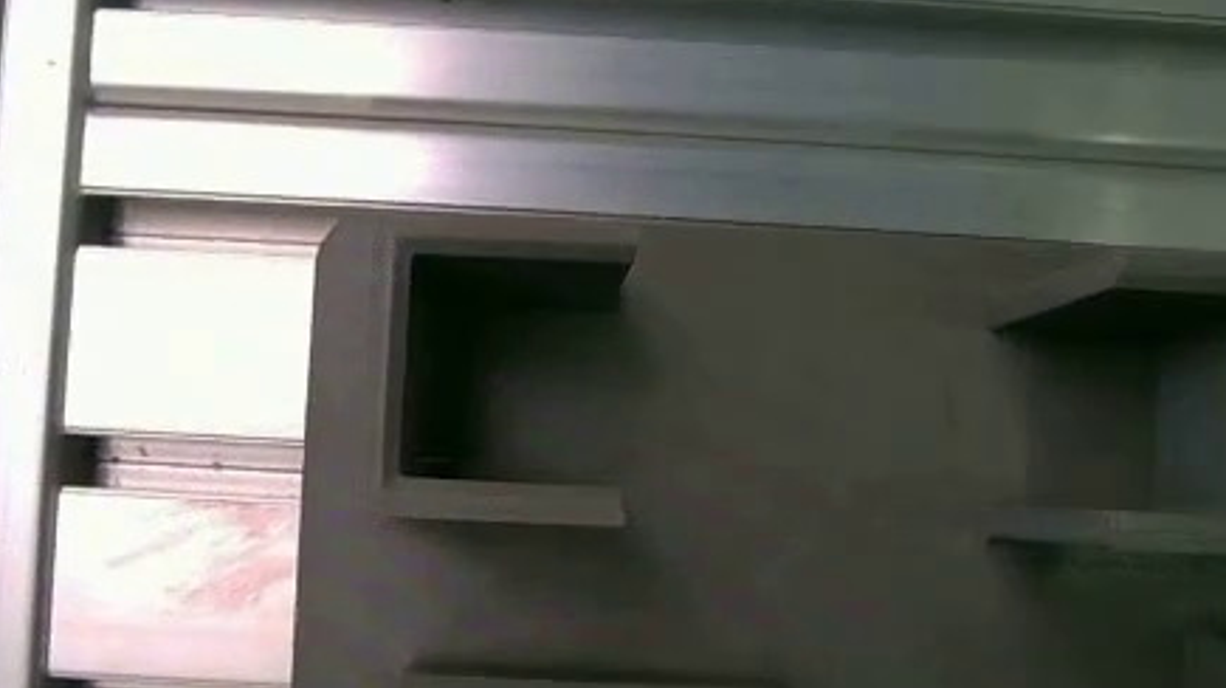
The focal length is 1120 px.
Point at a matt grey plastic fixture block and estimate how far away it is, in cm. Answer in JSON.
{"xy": [1196, 390], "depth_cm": 16.5}
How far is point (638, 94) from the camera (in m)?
0.187
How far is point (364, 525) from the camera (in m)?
0.177
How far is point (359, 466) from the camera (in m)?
0.178
